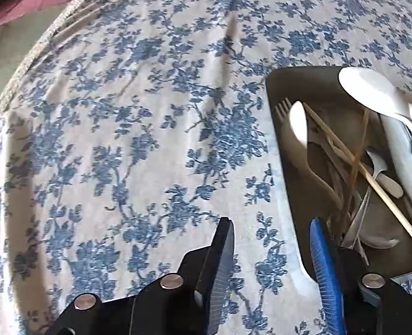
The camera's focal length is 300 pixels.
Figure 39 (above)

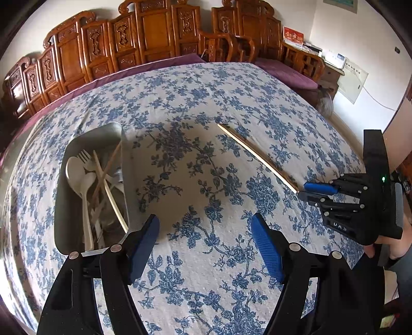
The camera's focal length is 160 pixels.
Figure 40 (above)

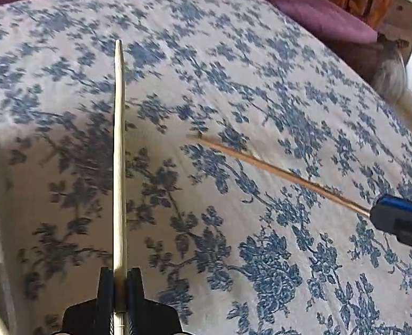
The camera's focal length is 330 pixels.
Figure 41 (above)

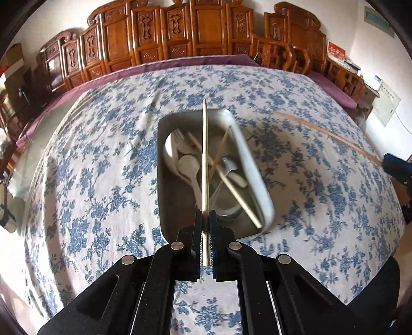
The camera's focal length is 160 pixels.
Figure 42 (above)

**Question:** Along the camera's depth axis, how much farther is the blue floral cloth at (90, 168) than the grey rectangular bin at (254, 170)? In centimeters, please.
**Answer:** 6.2 centimeters.

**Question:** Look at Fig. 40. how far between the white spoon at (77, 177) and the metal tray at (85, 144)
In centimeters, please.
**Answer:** 7.8 centimeters.

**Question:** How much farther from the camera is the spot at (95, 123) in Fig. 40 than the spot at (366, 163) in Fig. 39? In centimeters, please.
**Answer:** 6.8 centimeters.

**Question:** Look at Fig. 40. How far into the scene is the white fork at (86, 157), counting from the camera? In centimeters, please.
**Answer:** 23.3 centimeters.

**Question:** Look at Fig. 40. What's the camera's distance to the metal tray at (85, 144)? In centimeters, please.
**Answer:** 23.1 centimeters.

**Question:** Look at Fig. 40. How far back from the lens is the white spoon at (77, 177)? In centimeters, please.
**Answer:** 19.0 centimeters.

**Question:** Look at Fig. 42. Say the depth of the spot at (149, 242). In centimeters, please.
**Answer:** 19.0 centimeters.

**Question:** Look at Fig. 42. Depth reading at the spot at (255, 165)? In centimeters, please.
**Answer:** 19.0 centimeters.

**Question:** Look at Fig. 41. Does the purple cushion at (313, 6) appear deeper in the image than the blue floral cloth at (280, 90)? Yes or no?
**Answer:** Yes.

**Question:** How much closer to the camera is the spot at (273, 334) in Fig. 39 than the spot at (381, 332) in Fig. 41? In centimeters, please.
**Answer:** 3.5 centimeters.

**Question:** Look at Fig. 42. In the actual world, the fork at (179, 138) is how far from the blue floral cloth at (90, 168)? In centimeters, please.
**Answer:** 19.2 centimeters.

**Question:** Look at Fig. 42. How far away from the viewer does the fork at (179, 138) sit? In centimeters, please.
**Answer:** 26.5 centimeters.

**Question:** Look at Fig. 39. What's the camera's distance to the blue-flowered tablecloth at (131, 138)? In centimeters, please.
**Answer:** 31.2 centimeters.

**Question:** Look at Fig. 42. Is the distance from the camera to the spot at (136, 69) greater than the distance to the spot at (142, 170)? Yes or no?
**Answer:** Yes.

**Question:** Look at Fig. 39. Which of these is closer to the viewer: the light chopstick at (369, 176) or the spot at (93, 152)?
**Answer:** The light chopstick at (369, 176).

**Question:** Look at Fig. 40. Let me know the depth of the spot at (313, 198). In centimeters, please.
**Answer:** 19.4 centimeters.

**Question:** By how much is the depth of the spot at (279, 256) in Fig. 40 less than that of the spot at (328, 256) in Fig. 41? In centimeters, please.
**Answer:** 19.5 centimeters.

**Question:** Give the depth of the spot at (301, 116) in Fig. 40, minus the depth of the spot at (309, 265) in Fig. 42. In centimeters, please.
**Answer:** 19.3 centimeters.

